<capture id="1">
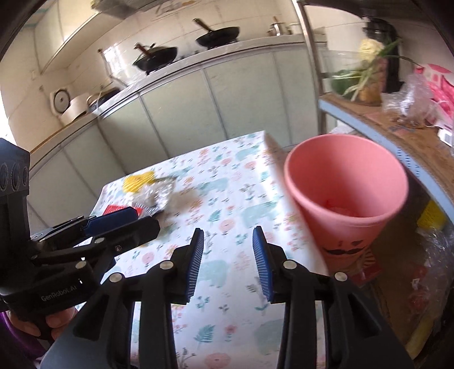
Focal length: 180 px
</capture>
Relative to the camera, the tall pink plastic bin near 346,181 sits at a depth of 34 centimetres.
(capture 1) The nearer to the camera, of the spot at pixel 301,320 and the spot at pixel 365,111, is the spot at pixel 301,320.
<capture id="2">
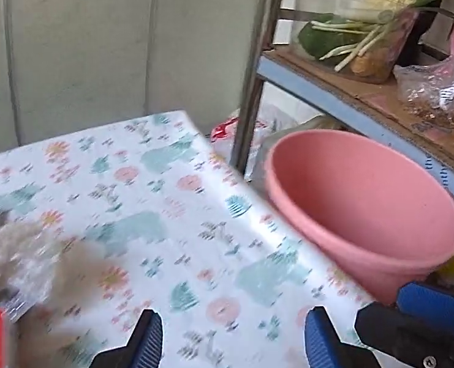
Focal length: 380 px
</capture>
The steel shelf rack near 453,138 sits 45 centimetres from the camera.
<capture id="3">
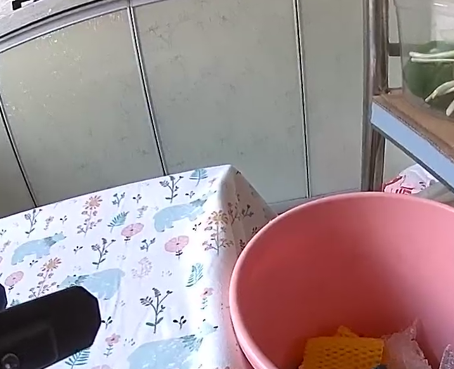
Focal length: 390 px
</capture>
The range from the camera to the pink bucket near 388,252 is 34 centimetres.
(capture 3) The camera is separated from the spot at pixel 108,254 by 34 centimetres.
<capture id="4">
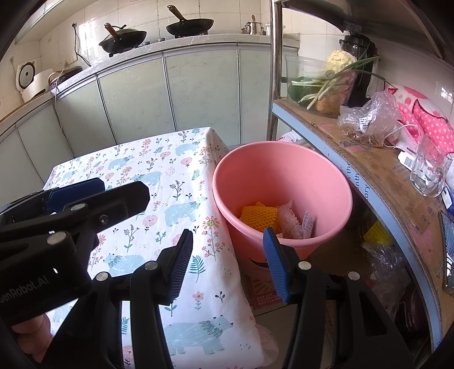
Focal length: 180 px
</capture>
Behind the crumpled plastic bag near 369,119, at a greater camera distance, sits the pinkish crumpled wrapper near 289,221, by 13 centimetres.
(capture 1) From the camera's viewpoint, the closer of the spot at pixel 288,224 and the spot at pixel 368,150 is the spot at pixel 288,224.
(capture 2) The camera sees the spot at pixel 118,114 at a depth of 108 centimetres.
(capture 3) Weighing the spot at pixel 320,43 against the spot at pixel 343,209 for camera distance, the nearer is the spot at pixel 343,209.
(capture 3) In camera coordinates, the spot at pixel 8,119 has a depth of 93 centimetres.
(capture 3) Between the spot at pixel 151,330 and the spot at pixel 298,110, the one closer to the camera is the spot at pixel 151,330.
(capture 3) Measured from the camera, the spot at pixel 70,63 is 90 centimetres away.
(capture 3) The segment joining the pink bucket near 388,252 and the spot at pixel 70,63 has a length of 87 centimetres.
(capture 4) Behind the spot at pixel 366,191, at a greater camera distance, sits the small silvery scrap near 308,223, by 8 centimetres.
